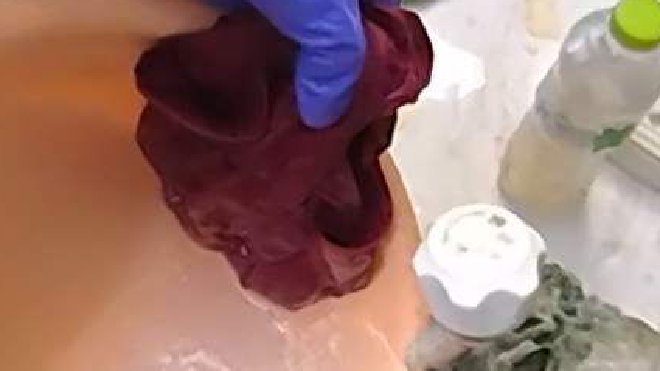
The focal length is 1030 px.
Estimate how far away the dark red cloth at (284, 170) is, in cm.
49.3
